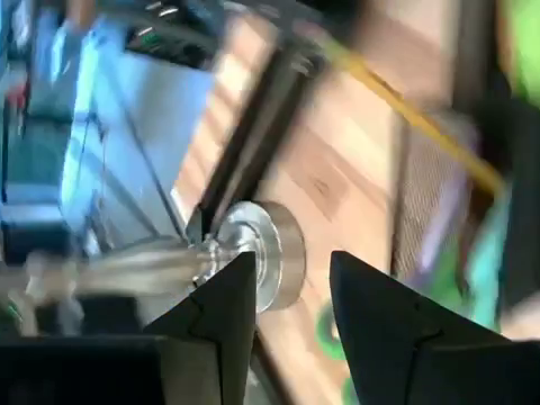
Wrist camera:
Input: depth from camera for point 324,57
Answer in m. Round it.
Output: 0.36 m
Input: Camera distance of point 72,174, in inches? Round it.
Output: 166 in
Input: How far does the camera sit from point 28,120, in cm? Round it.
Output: 377 cm
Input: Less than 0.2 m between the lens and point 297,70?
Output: no
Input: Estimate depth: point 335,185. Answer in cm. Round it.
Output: 36 cm
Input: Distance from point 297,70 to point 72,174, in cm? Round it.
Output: 450 cm
